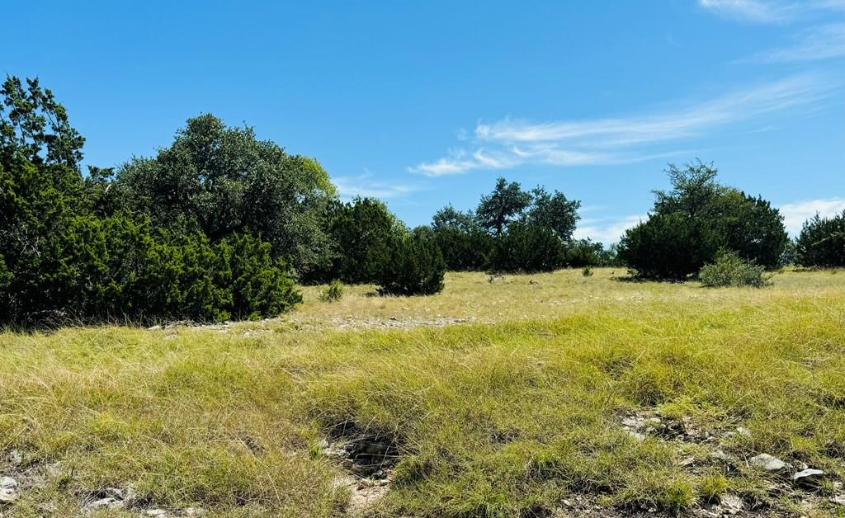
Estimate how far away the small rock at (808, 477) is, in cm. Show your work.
Edge pixels: (793, 474), (822, 479)
Actual span ≈ 16.4 cm
Apparent span = √((822 − 793)² + (479 − 474)²) = 29 px
Focal length ≈ 490 px
Depth = focal length × actual span ÷ apparent span = 490 × 16.4 ÷ 29 = 277.1 cm
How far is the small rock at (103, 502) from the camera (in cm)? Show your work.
Edge pixels: (87, 505), (124, 503)
Actual span ≈ 21.0 cm
Apparent span = √((124 − 87)² + (505 − 503)²) = 37 px
Depth = focal length × actual span ÷ apparent span = 490 × 21.0 ÷ 37 = 278.1 cm
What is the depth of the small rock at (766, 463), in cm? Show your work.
Edge pixels: (754, 456), (783, 470)
Actual span ≈ 18.7 cm
Apparent span = √((783 − 754)² + (470 − 456)²) = 32 px
Depth = focal length × actual span ÷ apparent span = 490 × 18.7 ÷ 32 = 286.3 cm
